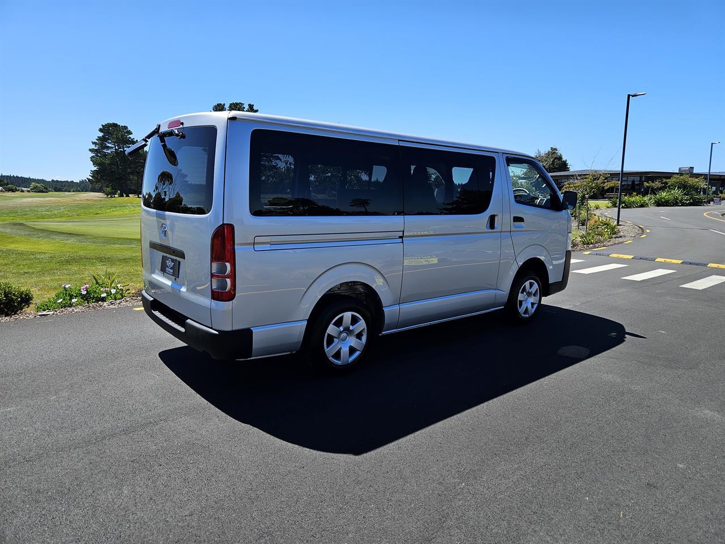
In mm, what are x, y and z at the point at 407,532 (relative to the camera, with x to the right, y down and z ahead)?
(230, 1328, 2422)

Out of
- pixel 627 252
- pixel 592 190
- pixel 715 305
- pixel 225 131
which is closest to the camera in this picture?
pixel 225 131

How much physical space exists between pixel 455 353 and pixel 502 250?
4.51 feet

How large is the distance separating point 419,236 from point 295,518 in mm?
2918

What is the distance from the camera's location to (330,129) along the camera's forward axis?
4.08m

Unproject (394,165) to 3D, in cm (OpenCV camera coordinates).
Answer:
(31, -102, 455)

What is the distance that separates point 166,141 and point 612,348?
5.23m

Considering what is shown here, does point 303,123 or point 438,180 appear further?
point 438,180

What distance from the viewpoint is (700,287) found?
9.23 m

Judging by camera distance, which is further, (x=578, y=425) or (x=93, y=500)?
(x=578, y=425)

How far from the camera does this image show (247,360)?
16.0ft

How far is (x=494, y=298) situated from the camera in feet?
18.7

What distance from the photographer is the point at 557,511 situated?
2.61m

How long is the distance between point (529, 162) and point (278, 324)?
13.3 feet

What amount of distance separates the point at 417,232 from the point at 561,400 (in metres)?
1.99

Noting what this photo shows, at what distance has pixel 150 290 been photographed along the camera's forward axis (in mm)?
4617

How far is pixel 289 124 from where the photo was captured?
12.5ft

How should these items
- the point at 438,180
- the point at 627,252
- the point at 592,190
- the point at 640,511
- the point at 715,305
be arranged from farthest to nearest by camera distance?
1. the point at 592,190
2. the point at 627,252
3. the point at 715,305
4. the point at 438,180
5. the point at 640,511

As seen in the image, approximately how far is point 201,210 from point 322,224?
96 centimetres

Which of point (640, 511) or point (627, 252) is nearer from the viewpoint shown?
point (640, 511)

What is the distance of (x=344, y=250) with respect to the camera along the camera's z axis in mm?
4141

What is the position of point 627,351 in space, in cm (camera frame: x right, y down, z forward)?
(302, 90, 541)

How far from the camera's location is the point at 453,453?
3182 millimetres
